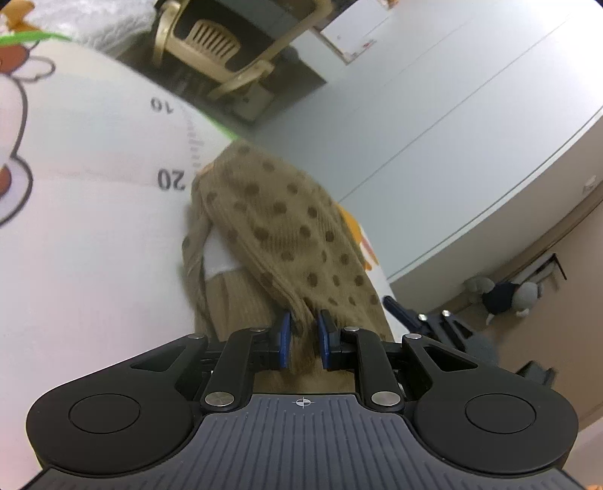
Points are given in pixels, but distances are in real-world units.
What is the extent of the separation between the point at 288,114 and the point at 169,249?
161.0 centimetres

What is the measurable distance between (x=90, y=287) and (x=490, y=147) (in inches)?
36.42

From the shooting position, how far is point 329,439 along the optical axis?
0.155 ft

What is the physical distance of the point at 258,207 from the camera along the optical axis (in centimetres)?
16.0

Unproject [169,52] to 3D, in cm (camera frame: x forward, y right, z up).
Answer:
(72.3, -46.0, 67.3)

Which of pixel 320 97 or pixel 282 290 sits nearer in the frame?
pixel 282 290

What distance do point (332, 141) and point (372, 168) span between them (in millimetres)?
314

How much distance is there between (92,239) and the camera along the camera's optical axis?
0.519ft

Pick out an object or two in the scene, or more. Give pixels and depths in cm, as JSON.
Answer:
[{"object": "white printed mat", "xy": [94, 151], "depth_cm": 18.6}]

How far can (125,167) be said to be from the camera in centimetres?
20.9

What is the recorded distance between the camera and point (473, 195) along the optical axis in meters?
0.685

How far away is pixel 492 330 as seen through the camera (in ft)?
3.227

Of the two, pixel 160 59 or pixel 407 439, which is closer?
pixel 407 439

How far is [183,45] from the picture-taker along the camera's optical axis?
0.711 m

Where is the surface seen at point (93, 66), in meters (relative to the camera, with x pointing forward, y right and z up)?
(0.201, -0.235, 0.203)

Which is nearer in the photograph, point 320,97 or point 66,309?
point 66,309

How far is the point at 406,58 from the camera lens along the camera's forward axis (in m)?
0.999

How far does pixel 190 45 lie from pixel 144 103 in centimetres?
75.7
